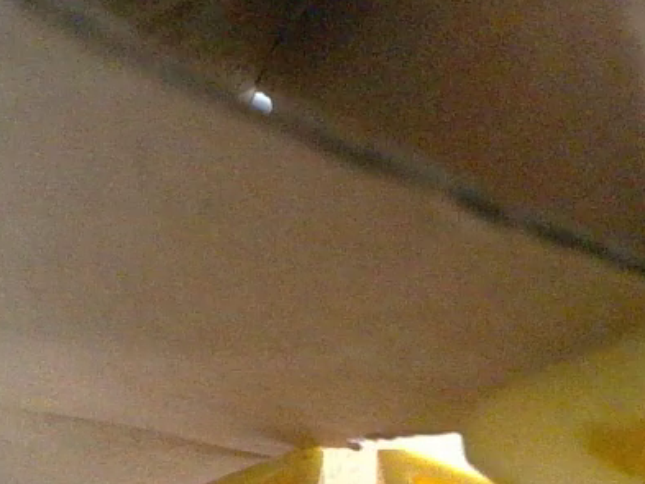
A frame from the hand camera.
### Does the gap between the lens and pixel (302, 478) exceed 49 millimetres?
Yes

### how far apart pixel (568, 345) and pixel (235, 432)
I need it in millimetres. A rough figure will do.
46 millimetres

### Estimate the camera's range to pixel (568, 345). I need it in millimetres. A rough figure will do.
59 millimetres

